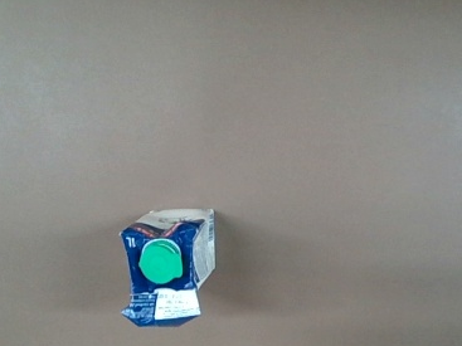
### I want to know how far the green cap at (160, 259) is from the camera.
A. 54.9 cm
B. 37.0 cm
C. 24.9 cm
B. 37.0 cm

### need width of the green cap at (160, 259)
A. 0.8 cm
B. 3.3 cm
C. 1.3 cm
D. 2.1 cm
B. 3.3 cm

